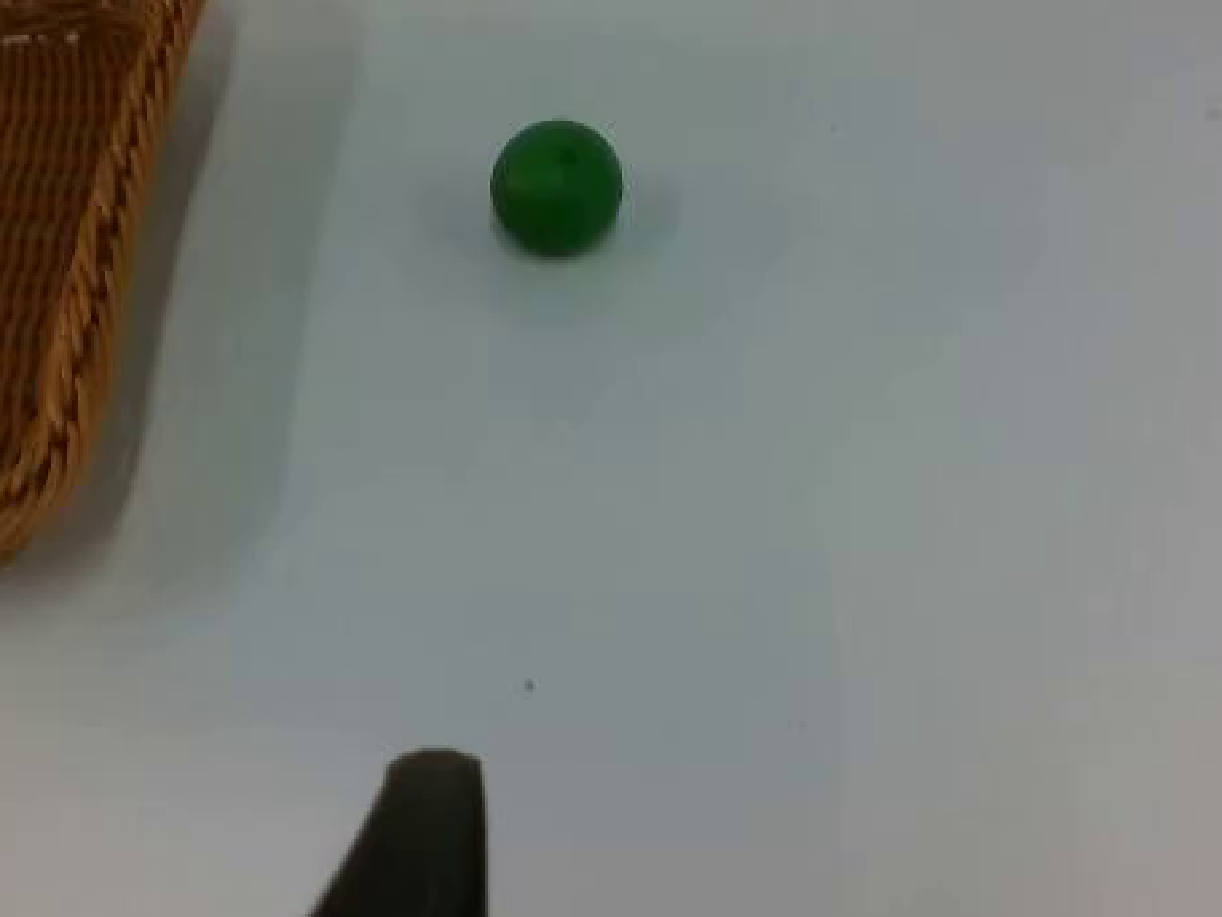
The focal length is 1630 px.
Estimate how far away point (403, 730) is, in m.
0.438
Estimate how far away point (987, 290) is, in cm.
53.3
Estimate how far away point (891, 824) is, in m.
0.415
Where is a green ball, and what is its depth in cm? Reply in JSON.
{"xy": [556, 175], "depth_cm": 53.1}
